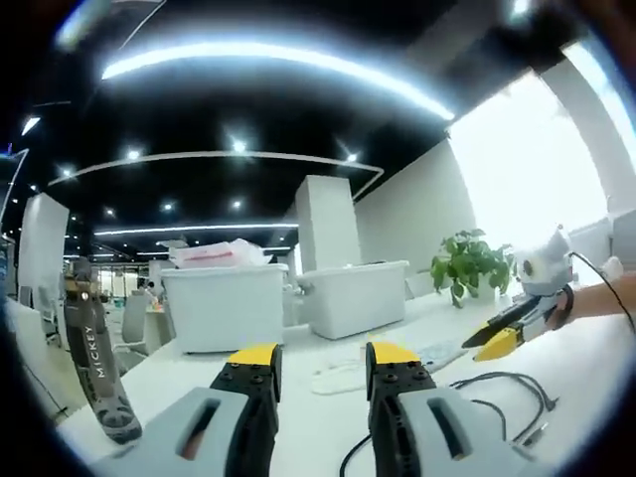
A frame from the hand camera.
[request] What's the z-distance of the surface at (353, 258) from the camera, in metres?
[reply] 3.19 metres
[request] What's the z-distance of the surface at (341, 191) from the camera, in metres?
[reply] 3.43 metres
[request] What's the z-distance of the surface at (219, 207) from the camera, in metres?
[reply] 4.16 metres
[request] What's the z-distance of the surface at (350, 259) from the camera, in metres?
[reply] 3.17 metres
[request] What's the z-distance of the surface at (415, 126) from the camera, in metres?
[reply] 2.52 metres
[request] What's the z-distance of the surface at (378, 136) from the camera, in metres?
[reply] 2.78 metres
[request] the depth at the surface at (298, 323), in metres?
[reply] 0.96 metres
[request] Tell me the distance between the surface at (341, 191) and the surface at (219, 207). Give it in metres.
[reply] 2.71 metres
